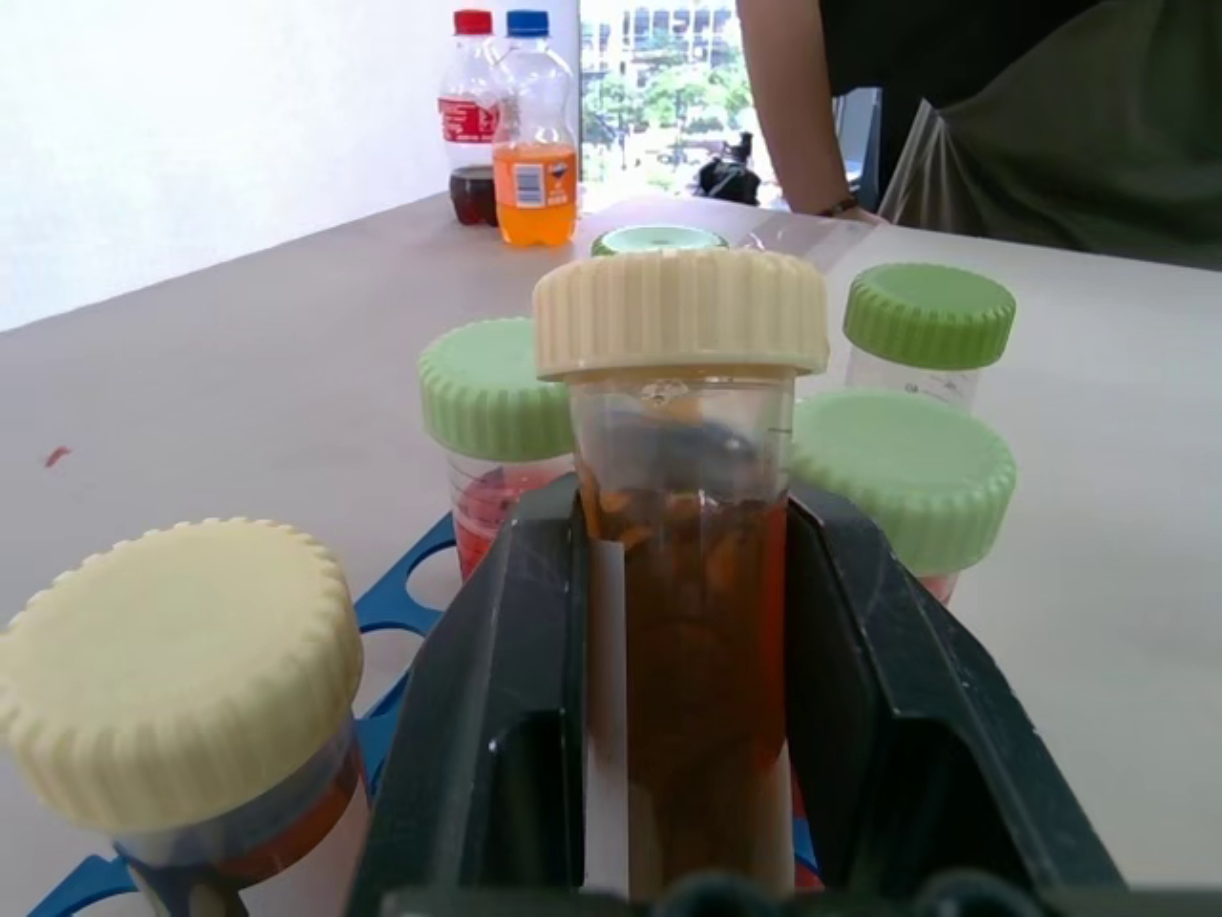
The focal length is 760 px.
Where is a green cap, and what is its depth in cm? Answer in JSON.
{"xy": [919, 463], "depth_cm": 12.6}
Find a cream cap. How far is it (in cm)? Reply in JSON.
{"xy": [180, 669], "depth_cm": 8.6}
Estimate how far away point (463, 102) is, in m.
0.582
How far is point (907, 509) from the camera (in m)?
0.118
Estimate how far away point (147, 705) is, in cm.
8.1
